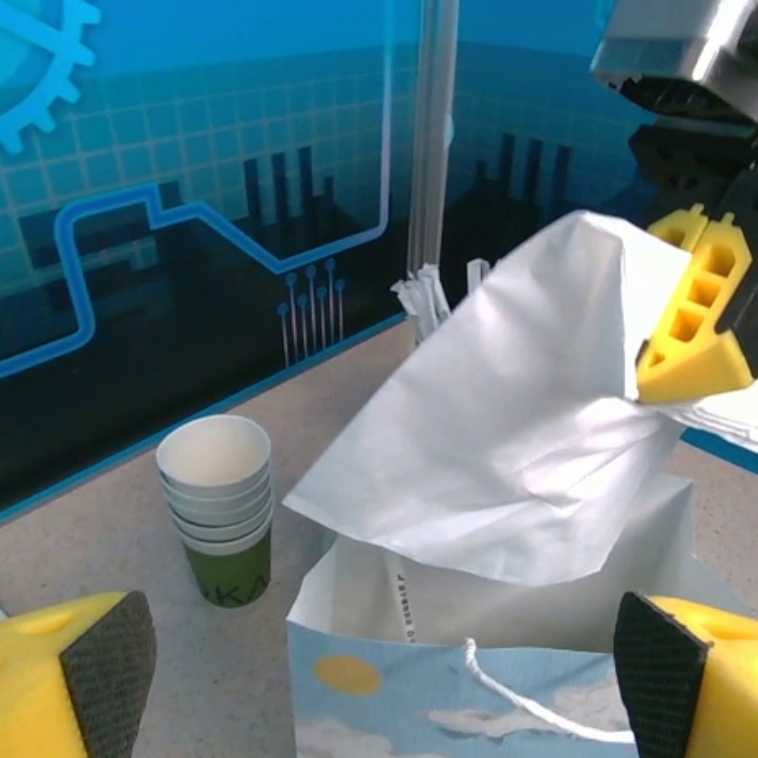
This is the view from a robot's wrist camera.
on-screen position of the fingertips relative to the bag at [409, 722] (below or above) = above
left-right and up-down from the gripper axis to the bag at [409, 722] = right: 1.2 centimetres / down: 19.5 centimetres
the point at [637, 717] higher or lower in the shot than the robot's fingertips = lower
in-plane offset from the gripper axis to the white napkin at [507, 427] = right: 4.3 centimetres / down: 4.0 centimetres
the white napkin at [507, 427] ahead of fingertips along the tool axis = 12.8 centimetres
